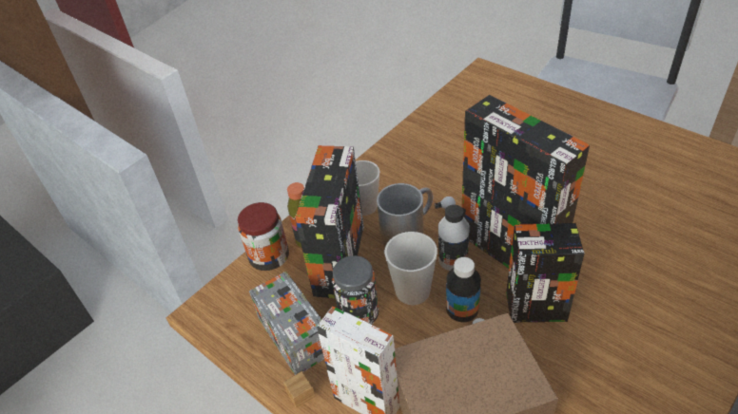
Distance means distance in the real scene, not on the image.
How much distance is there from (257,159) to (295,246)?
165.8 centimetres

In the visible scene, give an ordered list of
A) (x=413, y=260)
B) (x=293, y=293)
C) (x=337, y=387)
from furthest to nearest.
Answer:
(x=413, y=260) > (x=293, y=293) > (x=337, y=387)

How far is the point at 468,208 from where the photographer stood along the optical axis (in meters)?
1.103

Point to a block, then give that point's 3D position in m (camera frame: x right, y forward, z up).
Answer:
(299, 389), at (-0.103, 0.939, -0.271)

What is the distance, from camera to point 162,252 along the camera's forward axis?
1853 millimetres

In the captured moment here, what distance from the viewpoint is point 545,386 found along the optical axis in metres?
0.860

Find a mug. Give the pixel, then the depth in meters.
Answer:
[401,204], 1.175 meters

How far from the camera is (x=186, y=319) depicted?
1084 mm

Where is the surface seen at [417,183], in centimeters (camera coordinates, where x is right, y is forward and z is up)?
(9.6, 127.5, 4.6)

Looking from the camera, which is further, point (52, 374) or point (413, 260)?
point (52, 374)

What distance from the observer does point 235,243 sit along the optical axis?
243.5cm

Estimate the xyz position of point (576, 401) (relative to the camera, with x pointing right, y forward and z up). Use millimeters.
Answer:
(300, 931, -281)

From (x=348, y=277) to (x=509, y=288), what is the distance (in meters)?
0.265

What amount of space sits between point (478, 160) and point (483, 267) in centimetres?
20.9

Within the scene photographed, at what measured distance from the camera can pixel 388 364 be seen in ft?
2.719

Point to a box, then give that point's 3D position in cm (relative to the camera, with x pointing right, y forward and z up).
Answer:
[360, 365], at (-1.1, 82.8, -20.6)

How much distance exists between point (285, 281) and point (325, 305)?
0.316 ft

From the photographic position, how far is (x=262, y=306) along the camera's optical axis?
0.994 m

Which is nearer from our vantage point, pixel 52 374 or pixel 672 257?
pixel 672 257

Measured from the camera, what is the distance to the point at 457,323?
40.88 inches
